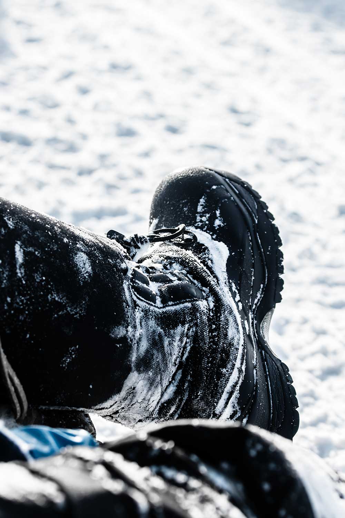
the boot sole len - 290 mm
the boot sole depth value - 1012 mm
